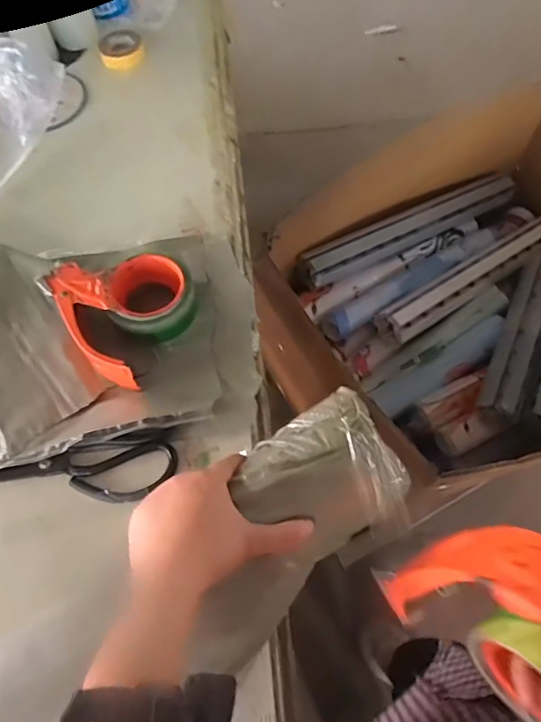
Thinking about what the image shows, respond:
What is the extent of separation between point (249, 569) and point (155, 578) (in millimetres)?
83

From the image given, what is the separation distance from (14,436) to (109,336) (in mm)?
140

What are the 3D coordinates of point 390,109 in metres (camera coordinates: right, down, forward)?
(0.511, -1.073, 2.193)

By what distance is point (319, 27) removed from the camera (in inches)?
90.67

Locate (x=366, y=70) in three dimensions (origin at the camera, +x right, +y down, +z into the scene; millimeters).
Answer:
(422, -1274, 2257)

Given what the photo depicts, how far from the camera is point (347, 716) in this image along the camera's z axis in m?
1.122

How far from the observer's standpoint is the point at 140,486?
1.633 feet

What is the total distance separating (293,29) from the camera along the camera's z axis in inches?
91.99

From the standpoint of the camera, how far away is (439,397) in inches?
42.36

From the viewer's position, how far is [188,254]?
623 mm

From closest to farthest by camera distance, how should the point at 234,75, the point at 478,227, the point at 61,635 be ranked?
the point at 61,635 < the point at 478,227 < the point at 234,75

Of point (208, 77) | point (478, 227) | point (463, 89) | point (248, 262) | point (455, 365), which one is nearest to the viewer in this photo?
point (248, 262)

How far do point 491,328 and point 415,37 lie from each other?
63.09 inches

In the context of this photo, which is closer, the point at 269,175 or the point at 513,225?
the point at 513,225

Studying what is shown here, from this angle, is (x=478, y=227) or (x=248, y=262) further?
(x=478, y=227)

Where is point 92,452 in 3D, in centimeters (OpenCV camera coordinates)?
(-17.7, 9.1, 51.2)

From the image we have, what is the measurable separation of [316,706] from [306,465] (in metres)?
0.983

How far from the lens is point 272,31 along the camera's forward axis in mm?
2363

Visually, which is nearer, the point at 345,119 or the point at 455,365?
the point at 455,365

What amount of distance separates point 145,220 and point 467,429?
713 millimetres

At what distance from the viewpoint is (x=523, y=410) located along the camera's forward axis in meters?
0.961

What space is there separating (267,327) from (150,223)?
45.2cm

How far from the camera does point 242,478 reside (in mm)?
419
